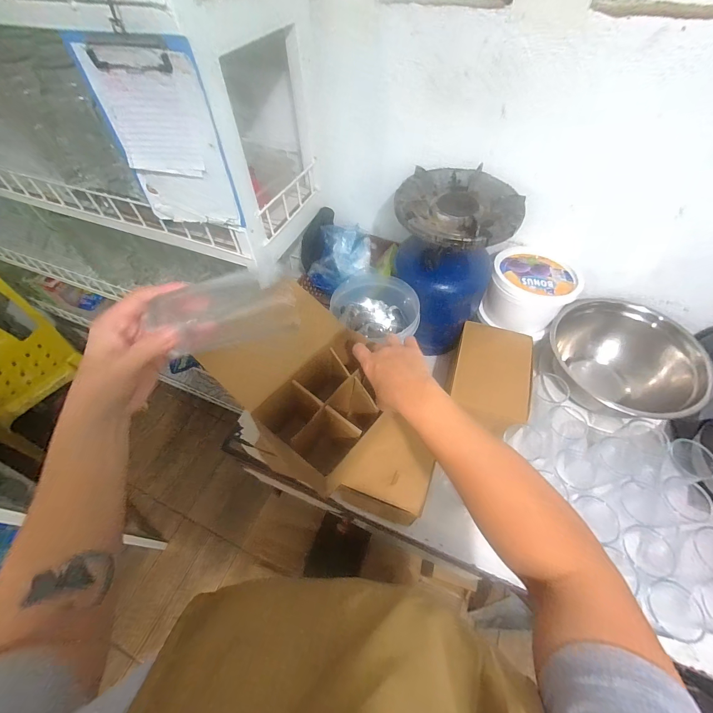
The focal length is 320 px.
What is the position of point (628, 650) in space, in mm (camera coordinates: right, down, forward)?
(169, 182, 201)

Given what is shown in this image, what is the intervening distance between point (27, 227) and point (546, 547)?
1.604 m

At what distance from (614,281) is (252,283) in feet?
2.604

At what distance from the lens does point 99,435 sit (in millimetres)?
287

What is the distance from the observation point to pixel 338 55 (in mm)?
551

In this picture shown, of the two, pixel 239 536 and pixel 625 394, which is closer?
pixel 625 394

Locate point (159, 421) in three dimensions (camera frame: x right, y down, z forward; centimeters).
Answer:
(-82.9, 27.6, 136.7)

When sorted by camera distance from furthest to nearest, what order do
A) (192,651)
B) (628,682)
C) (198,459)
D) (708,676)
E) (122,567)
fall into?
(198,459) > (122,567) > (708,676) > (192,651) > (628,682)

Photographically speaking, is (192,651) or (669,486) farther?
(669,486)

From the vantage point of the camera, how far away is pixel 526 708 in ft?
0.625

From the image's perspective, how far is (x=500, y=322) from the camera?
70.8cm

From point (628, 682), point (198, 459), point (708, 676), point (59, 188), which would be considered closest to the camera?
point (628, 682)

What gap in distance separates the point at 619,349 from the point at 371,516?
2.119 feet

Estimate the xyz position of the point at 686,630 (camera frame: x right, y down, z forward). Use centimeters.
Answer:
(45.6, 37.9, 44.8)

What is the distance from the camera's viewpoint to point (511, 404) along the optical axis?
59.5cm

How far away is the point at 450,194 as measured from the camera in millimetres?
590

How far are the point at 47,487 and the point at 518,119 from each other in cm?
81.2

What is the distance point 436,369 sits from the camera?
782 mm

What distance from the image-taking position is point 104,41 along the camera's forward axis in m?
0.356

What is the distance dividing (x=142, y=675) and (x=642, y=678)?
299mm

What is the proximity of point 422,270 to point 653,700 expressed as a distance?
1.918ft

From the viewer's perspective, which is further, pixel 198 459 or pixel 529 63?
pixel 198 459

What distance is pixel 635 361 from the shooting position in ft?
2.281
